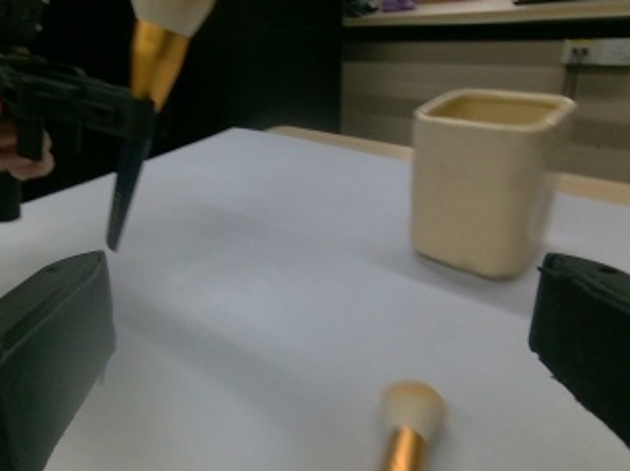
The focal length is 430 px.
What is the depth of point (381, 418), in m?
0.213
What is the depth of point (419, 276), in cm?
31.0
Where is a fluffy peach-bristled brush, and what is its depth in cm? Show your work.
Position in the image: (413, 402)
Edge pixels: (386, 427), (437, 428)
Apparent span = √((437 - 386)² + (428 - 427)²) = 51 px
Actual span ≈ 2.3 cm
Distance from the camera = focal length × actual span / apparent span = 430 × 2.3 / 51 = 19.4 cm
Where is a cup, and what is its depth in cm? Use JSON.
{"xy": [490, 133], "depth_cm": 24.8}
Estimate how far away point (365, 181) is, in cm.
46.4
